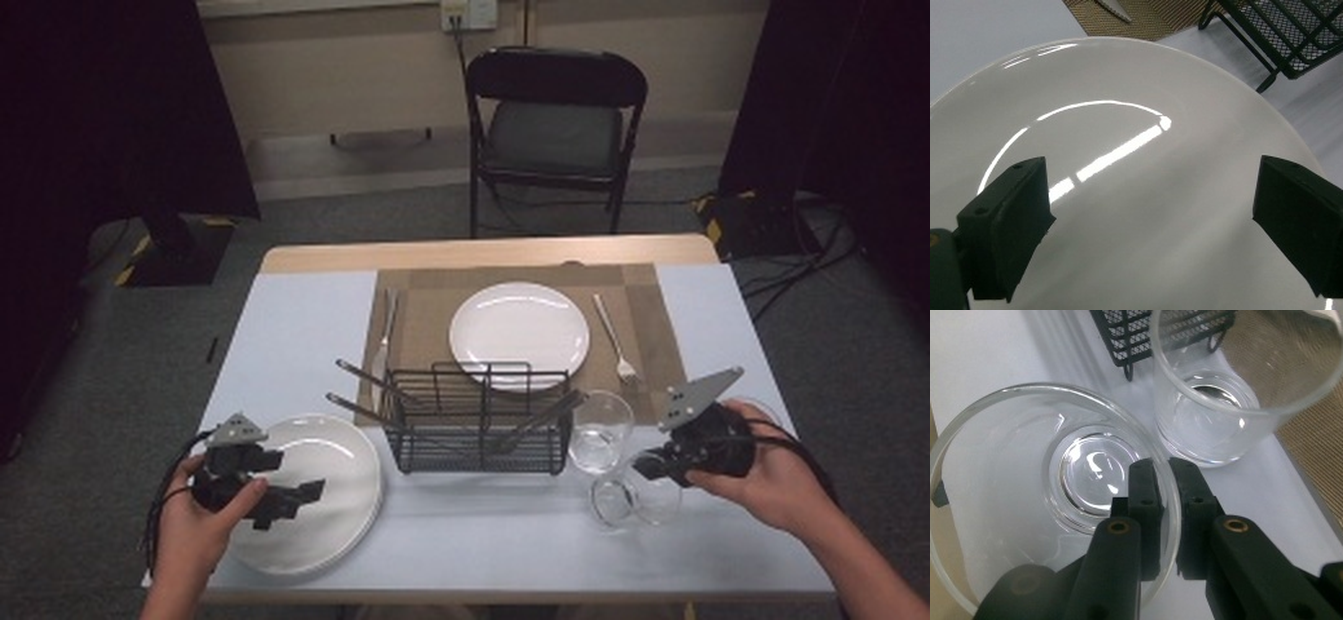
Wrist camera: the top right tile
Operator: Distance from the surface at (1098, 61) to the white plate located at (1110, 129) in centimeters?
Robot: 3.8 cm
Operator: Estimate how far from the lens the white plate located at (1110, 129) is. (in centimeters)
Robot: 15.4 cm
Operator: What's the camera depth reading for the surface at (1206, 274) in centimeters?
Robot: 13.6 cm
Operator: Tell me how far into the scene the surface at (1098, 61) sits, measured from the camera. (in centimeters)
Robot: 15.2 cm
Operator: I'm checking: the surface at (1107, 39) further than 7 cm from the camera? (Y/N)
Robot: Y
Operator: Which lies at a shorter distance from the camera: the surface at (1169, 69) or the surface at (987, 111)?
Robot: the surface at (987, 111)
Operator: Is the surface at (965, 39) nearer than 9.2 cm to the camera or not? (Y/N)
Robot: N
